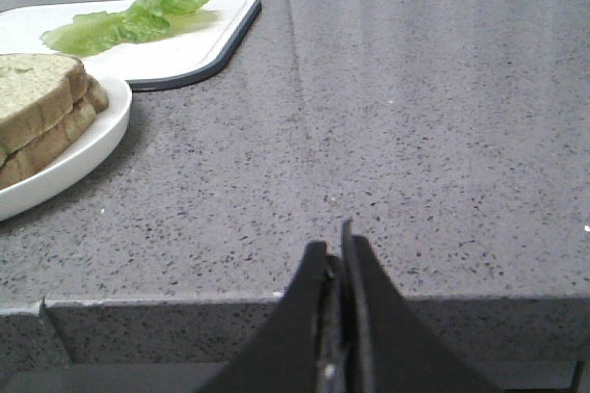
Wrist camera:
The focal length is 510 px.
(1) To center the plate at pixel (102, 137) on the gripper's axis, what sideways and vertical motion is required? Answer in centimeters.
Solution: 12.6cm left, 2.6cm down
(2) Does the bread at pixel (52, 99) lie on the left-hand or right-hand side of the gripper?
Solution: Left
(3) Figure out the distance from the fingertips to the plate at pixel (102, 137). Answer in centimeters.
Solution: 20.6cm
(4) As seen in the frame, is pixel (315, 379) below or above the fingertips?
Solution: Below
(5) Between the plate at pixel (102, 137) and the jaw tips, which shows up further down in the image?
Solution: The jaw tips
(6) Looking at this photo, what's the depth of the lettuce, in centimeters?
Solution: 44.6cm
